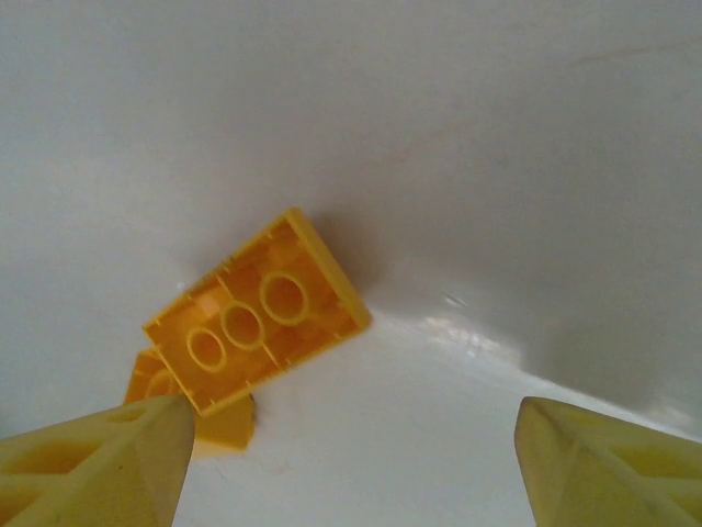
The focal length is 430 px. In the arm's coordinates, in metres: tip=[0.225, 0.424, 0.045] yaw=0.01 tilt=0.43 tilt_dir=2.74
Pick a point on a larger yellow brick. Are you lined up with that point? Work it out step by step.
Larger yellow brick: pixel (258, 313)
Going straight down, the gripper lands at: (395, 356)
Gap right in the picture ≈ -0.029 m
Gap up in the picture ≈ 0.017 m
Picture right, in the arm's axes = (cos(yaw), sin(yaw)) = (cos(0.01), sin(0.01)) = (1.000, 0.010)
Picture up, in the arm's axes = (-sin(yaw), cos(yaw)) = (-0.010, 1.000)
Move = gap right × picture right + gap up × picture up = -0.029 × (1.000, 0.010) + 0.017 × (-0.010, 1.000) = (-0.029, 0.017) m
Target = tip + move = (0.225, 0.424) + (-0.029, 0.017) = (0.196, 0.441) m
Length of the move = √((-0.029)² + 0.017²) = 0.034 m
Lined up (within 0.02 m)? 0.034 ≥ 0.02, so no
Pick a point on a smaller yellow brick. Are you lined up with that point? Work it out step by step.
Smaller yellow brick: pixel (225, 428)
Going straight down, the gripper lands at: (395, 356)
Gap right in the picture ≈ -0.049 m
Gap up in the picture ≈ -0.030 m
Picture right, in the arm's axes = (cos(yaw), sin(yaw)) = (cos(0.01), sin(0.01)) = (1.000, 0.010)
Picture up, in the arm's axes = (-sin(yaw), cos(yaw)) = (-0.010, 1.000)
Move = gap right × picture right + gap up × picture up = -0.049 × (1.000, 0.010) + (-0.030) × (-0.010, 1.000) = (-0.049, -0.030) m
Target = tip + move = (0.225, 0.424) + (-0.049, -0.030) = (0.176, 0.394) m
Length of the move = √((-0.049)² + (-0.030)²) = 0.057 m
Lined up (within 0.02 m)? 0.057 ≥ 0.02, so no
